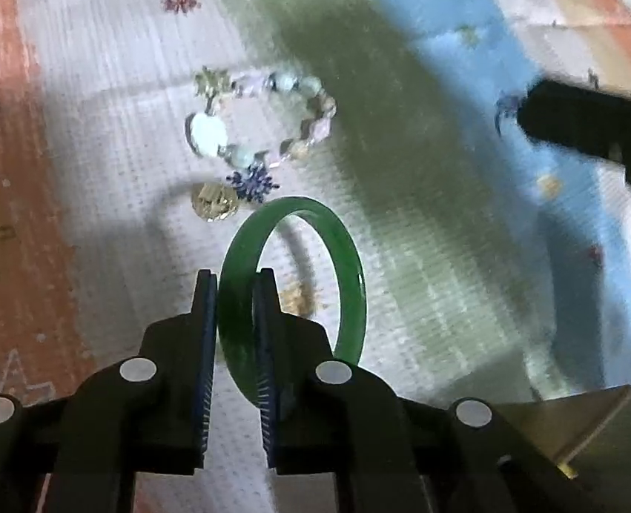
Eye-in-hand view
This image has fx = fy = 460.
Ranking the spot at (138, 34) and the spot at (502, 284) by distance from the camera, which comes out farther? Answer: the spot at (502, 284)
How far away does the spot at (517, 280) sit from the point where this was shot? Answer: 24.6 cm
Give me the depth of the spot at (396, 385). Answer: 20.7 cm
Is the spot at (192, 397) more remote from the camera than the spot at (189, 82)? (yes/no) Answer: no
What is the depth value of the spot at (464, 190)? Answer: 25.0 cm
